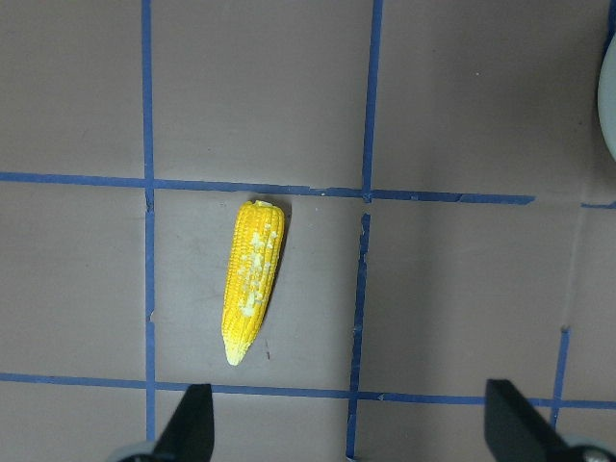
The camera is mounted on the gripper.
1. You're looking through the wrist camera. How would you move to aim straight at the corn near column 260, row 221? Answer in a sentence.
For a straight-on approach to the corn near column 260, row 221, shift the end effector 66 millimetres to the left and 35 millimetres up.
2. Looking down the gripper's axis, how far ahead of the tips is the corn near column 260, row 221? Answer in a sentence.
Depth-wise, along the approach, the corn near column 260, row 221 lies in front of the fingers by 298 millimetres.
